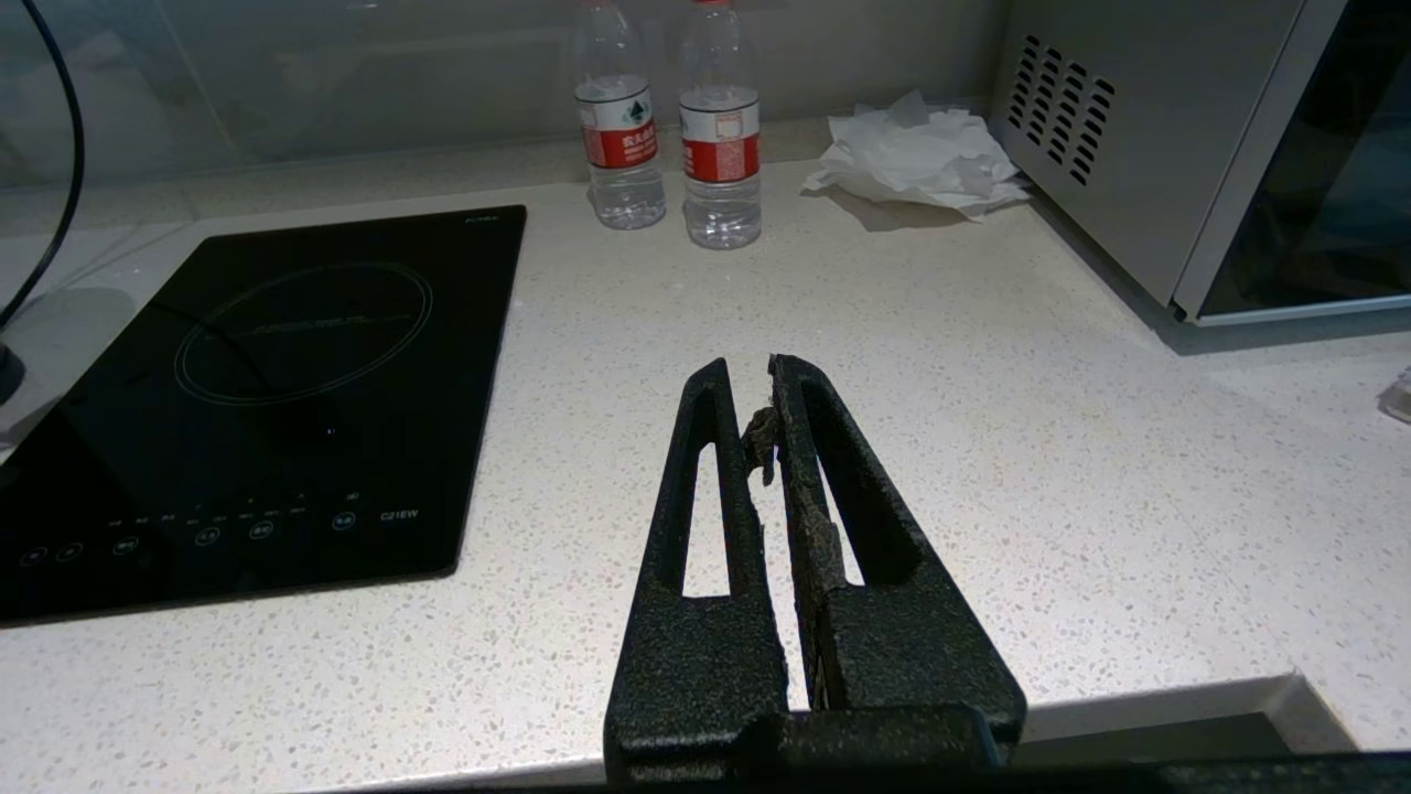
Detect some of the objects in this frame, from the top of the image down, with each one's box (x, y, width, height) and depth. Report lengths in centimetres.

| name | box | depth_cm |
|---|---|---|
| clear plastic water bottle | [572, 0, 94, 229] | 59.8 |
| clear plastic water bottle | [680, 0, 82, 249] | 56.1 |
| silver microwave oven | [989, 0, 422, 325] | 41.2 |
| crumpled white tissue | [804, 92, 223, 127] | 68.5 |
| black induction cooktop | [0, 207, 526, 416] | 49.5 |

